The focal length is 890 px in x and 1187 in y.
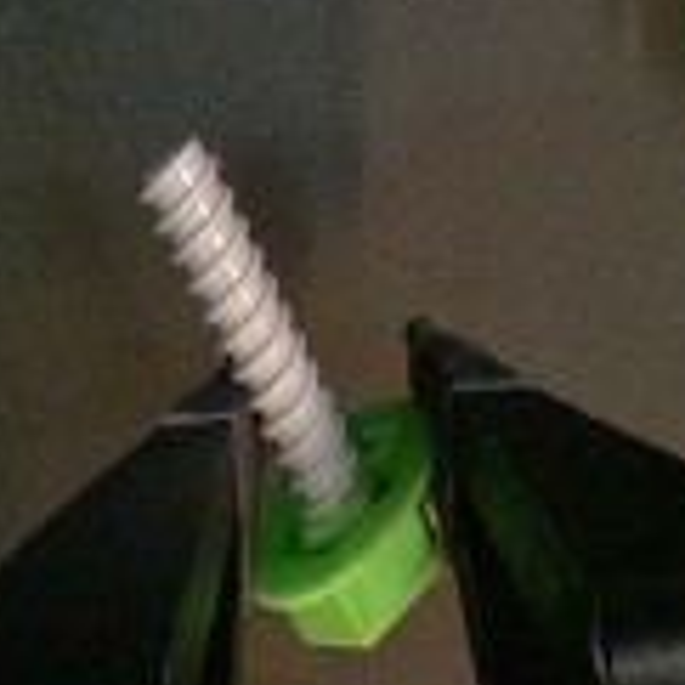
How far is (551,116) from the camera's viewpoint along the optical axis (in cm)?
16.6

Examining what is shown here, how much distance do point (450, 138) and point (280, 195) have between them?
0.107 ft

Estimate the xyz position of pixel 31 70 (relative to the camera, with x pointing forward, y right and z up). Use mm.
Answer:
(153, -55, 36)

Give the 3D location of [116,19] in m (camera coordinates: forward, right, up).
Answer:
(0.152, -0.040, 0.042)

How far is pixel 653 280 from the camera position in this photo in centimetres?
18.0

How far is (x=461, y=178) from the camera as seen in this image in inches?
6.61

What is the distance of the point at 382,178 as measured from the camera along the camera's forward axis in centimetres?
16.6

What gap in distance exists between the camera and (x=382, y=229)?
0.555ft

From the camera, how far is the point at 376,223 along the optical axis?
0.17 m

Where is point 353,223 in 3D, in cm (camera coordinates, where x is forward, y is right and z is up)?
(16.8, 0.2, 1.7)

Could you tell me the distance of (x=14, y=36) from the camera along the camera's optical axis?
0.15 metres

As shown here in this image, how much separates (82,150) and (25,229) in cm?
1.6

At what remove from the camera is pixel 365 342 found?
17.6 cm

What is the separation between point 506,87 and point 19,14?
0.09 metres

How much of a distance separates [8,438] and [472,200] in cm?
9.7

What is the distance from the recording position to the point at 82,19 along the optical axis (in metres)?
0.15
